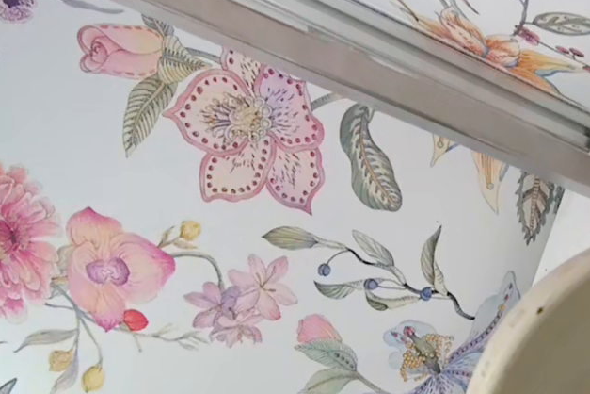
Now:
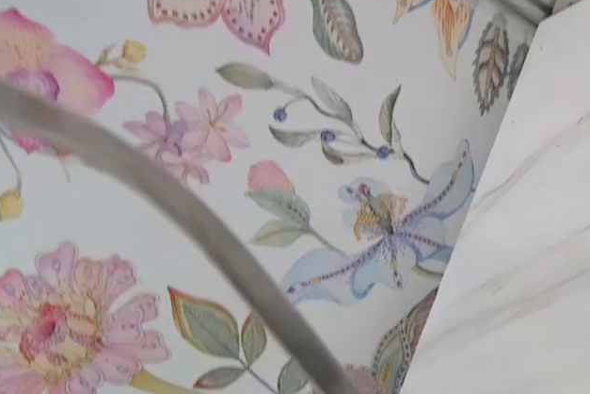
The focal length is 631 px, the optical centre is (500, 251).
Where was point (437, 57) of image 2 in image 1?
[477, 193]
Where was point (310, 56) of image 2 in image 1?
[350, 210]
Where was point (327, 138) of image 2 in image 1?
[370, 286]
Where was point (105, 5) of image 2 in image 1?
[163, 191]
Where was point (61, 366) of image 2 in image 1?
out of view
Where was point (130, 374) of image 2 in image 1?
out of view
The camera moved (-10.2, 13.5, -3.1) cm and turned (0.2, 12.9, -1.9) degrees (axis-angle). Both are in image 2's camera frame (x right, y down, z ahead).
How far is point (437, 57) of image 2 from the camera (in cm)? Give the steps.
Match in image 1: (477, 193)
Lens distortion: small, but non-square pixels can throw off triangulation
Depth: about 67.1 cm
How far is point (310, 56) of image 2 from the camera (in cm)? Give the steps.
Match in image 1: (350, 210)
Lens distortion: small, but non-square pixels can throw off triangulation
Depth: about 61.7 cm
